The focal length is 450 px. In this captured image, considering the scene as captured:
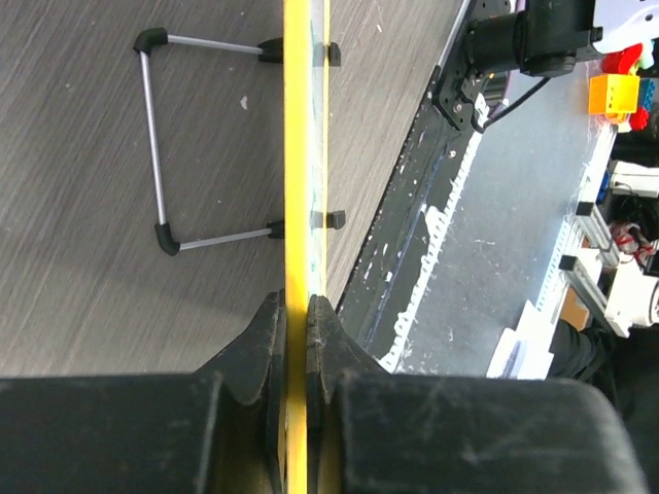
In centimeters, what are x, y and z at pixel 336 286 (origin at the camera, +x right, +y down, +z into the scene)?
(0.6, 4.1, 45.9)

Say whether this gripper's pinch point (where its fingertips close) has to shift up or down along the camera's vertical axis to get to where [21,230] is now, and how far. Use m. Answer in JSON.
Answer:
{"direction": "up", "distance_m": 0.029}

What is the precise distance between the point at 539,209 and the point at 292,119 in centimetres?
74.1

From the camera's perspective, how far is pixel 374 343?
51.0 centimetres

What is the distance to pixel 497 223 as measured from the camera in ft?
2.20

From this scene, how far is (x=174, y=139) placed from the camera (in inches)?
12.62

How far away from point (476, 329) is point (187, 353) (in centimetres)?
45.9

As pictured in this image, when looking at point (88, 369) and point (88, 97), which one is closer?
point (88, 97)

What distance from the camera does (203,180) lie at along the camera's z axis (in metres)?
0.34

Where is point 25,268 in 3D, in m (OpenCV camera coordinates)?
(-0.190, 0.013, 0.264)

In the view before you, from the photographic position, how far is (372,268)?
49.3 centimetres

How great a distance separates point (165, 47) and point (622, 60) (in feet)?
2.80

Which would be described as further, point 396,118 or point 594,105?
point 594,105

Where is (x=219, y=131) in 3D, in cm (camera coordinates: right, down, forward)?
(-8.7, -9.1, 34.5)

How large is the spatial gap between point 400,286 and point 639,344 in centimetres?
89.0

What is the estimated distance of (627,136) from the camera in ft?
9.79

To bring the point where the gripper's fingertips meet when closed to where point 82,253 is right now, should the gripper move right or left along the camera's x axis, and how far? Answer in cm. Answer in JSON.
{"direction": "left", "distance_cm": 15.3}

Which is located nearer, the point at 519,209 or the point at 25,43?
the point at 25,43

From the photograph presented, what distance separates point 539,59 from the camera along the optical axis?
486 millimetres

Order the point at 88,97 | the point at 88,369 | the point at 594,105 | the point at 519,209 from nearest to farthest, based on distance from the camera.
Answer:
the point at 88,97 → the point at 88,369 → the point at 519,209 → the point at 594,105

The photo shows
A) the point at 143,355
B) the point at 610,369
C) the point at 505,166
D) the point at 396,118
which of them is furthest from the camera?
the point at 610,369

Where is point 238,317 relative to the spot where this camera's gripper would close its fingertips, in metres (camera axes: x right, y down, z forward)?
(-0.067, 0.042, 0.231)

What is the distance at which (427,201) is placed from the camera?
545 mm

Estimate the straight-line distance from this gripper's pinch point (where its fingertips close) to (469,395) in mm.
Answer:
117

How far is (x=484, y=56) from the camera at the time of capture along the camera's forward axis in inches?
21.06

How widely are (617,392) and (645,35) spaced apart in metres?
0.93

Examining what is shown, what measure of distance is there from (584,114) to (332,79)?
0.64 m
